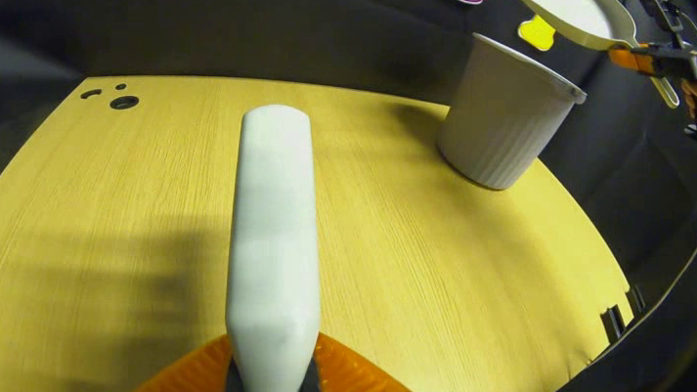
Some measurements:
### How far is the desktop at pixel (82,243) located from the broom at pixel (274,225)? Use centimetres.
27.4 cm.

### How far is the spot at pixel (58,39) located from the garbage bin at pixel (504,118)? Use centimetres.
85.9 cm.

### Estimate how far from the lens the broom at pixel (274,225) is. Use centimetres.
11.7 cm.

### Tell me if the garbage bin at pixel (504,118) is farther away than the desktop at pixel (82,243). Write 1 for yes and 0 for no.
1

